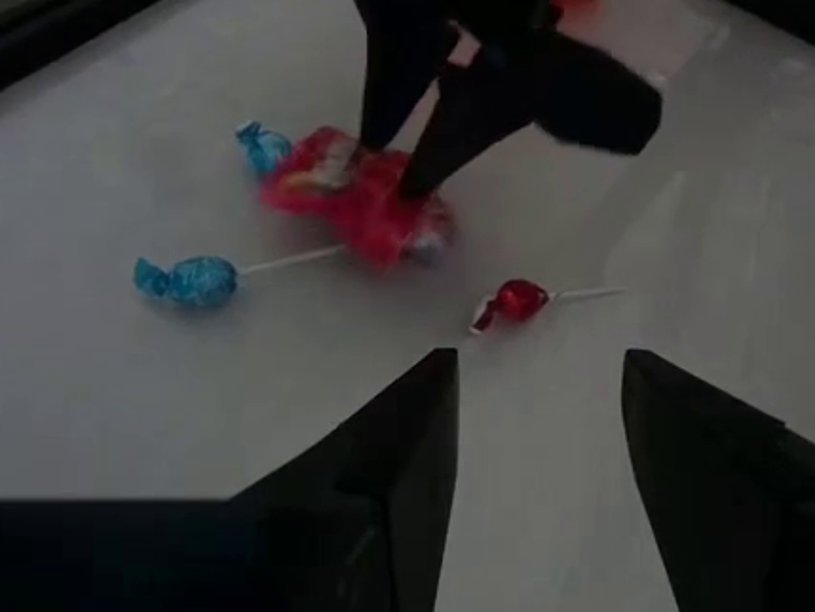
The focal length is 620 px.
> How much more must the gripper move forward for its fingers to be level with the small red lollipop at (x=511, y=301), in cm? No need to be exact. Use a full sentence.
In the pointing direction, the distance still to close between the jaws and the small red lollipop at (x=511, y=301) is 16 centimeters.
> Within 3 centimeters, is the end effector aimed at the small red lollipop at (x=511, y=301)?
nope
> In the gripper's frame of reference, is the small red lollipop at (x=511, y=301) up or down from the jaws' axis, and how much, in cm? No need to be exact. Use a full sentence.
For the arm to point straight at the small red lollipop at (x=511, y=301), its up/down shift in the gripper's frame is 5 centimeters down.
